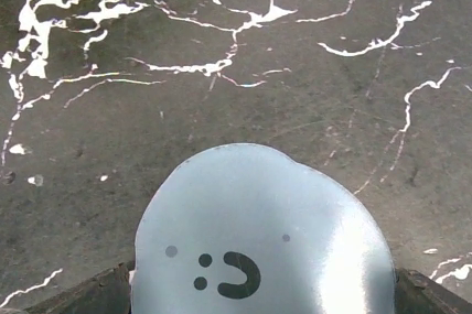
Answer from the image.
how far the grey-blue coaster @ [261, 284] from gripper fingers
Measure in centimeters. Tell me briefly.
Distance from the claw tips to the grey-blue coaster @ [261, 284] is estimated at 0.3 cm.
